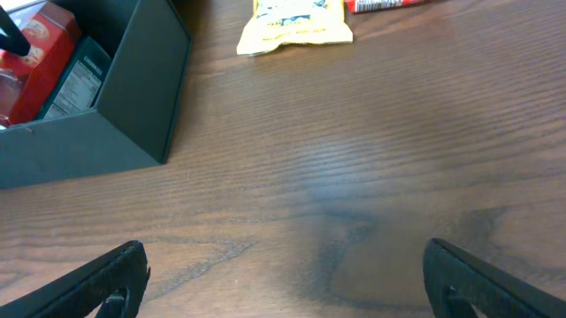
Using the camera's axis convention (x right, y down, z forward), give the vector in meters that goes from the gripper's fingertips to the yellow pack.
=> (0.009, -0.166, 0.181)
